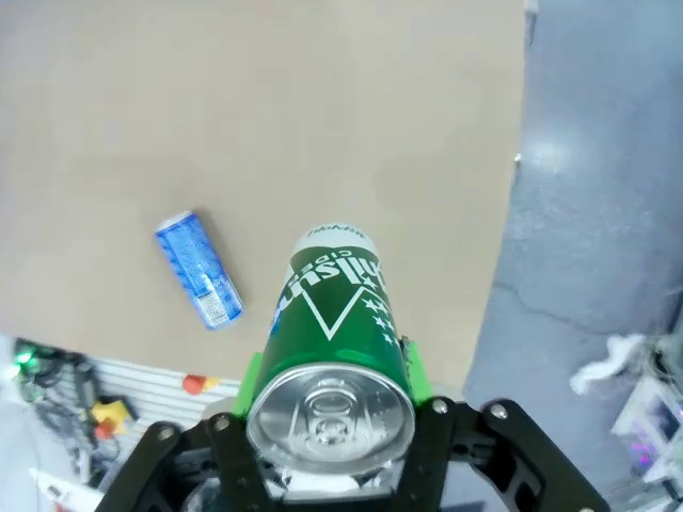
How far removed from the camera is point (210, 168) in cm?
40.6

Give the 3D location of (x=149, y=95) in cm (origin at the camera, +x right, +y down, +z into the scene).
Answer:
(-21.8, -19.1, 37.3)

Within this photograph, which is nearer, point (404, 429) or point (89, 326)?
point (404, 429)

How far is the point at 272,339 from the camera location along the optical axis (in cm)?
12.4

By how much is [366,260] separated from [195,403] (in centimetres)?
71.4

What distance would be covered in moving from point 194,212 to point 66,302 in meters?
0.288

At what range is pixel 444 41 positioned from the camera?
0.341m

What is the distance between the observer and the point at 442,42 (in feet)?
1.121

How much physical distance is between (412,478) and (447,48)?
0.391 metres

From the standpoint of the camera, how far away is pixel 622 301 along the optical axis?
1376mm

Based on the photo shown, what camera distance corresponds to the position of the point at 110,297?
479 mm

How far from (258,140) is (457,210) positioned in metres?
0.230

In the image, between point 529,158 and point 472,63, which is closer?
point 472,63

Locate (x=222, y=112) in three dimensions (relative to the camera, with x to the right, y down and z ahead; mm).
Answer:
(-128, -162, 381)

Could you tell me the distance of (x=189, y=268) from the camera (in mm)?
400

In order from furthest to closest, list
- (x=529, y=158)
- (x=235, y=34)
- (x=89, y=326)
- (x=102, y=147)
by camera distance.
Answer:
1. (x=529, y=158)
2. (x=89, y=326)
3. (x=102, y=147)
4. (x=235, y=34)

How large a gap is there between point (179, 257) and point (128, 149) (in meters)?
0.151

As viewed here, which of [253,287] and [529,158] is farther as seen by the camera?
[529,158]

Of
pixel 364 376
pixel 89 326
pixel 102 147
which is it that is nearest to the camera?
pixel 364 376

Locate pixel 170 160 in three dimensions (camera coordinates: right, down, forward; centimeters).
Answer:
(-19.7, -11.8, 40.3)

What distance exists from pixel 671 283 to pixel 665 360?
0.418 m

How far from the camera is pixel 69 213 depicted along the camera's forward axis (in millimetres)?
433

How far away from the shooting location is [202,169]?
0.406m
